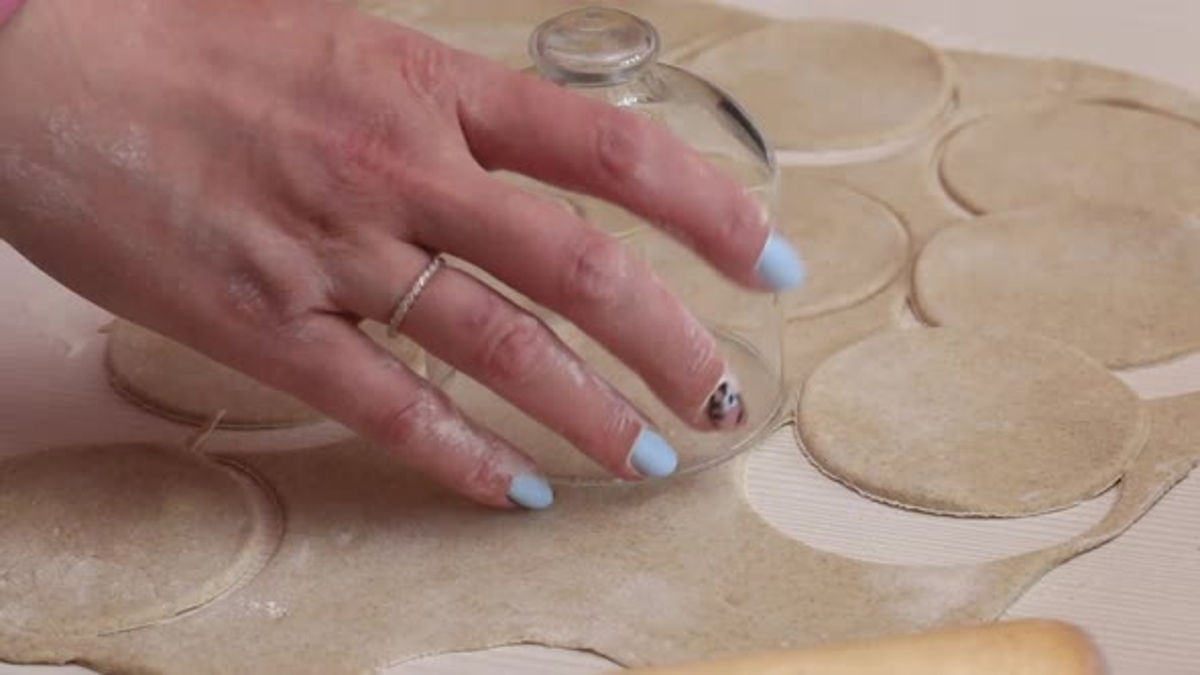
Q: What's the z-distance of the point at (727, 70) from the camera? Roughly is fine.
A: Depth: 77 cm.
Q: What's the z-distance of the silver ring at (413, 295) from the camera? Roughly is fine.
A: Depth: 54 cm.
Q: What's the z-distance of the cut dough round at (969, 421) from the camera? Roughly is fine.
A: Depth: 59 cm.
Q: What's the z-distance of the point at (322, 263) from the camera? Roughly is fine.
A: Depth: 54 cm.
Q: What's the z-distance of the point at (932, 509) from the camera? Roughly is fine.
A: Depth: 57 cm.
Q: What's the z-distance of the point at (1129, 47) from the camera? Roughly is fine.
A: Depth: 76 cm.
